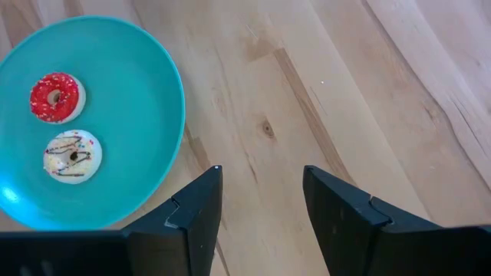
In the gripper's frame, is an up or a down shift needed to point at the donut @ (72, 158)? down
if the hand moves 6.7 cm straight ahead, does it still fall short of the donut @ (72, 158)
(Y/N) Y.
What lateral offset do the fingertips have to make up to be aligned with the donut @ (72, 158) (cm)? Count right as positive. -16.2
